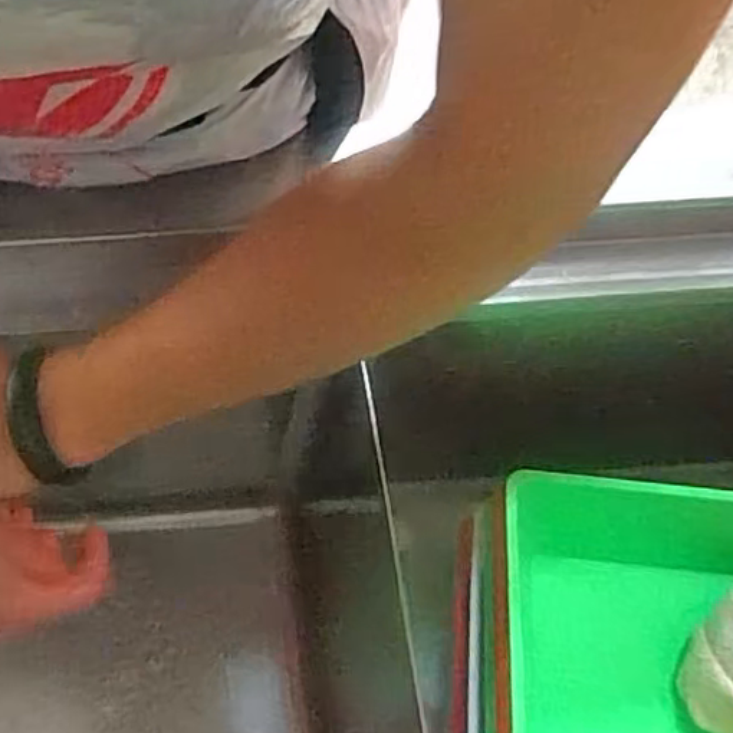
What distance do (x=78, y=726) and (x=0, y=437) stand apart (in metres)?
0.30

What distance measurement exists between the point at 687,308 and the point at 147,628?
537 millimetres

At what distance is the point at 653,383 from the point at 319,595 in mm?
378

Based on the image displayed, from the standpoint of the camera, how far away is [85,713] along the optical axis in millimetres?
536

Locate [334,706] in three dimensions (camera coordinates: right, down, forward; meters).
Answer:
(-0.023, 0.235, 0.557)

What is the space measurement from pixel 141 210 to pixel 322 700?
0.36m

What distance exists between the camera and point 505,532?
0.51 m

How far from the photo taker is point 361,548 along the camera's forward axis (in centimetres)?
59.3

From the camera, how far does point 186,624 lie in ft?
1.89

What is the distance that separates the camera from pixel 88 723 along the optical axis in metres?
0.53

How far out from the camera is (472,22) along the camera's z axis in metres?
0.23

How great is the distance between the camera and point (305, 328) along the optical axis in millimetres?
285

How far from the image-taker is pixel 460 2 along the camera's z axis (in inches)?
9.19

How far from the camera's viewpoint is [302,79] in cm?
38.2

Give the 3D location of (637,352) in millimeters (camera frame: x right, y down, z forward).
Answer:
(232, -6, 815)

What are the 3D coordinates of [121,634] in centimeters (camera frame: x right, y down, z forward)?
(-17.7, 19.4, 56.3)

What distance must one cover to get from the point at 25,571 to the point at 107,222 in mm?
171

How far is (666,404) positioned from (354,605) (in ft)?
1.18
